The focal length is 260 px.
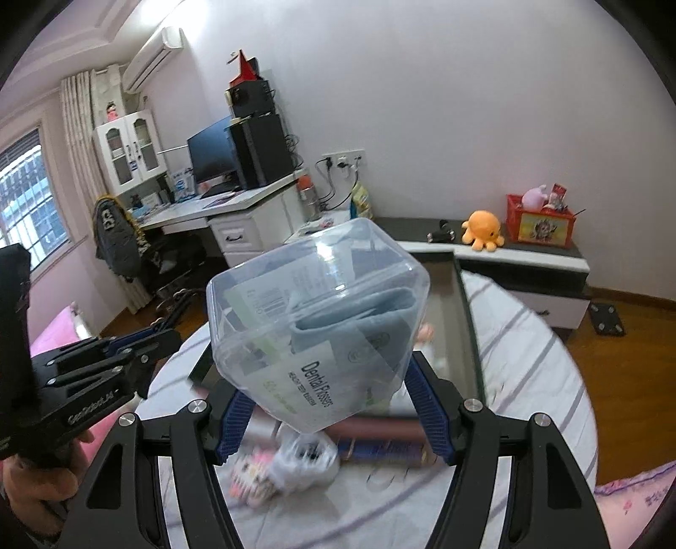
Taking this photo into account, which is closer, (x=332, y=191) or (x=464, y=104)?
(x=464, y=104)

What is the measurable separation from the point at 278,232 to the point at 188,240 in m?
0.92

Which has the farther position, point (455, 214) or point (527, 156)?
point (455, 214)

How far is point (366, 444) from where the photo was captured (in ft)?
0.63

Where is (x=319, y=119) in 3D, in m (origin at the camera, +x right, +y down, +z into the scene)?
(-0.073, -0.911, 1.181)

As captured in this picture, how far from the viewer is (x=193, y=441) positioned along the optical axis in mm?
57

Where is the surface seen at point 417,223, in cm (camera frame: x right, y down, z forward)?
(42.5, -33.6, 124.5)

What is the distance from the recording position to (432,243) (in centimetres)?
103.9

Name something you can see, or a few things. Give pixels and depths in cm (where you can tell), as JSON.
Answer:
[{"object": "box", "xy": [462, 295], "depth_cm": 26.1}, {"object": "clear plastic tub", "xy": [317, 320]}]

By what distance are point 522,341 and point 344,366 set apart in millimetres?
269

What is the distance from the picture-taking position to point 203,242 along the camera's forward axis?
217.5cm

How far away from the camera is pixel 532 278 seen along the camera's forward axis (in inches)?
33.75

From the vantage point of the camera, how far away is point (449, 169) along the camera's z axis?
1.09 m

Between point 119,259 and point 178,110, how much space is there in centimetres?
126.9

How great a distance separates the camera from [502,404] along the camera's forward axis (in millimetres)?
191

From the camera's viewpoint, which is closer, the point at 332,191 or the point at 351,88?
the point at 351,88

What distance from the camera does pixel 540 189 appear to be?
80.7 cm

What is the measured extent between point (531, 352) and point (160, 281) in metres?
1.94
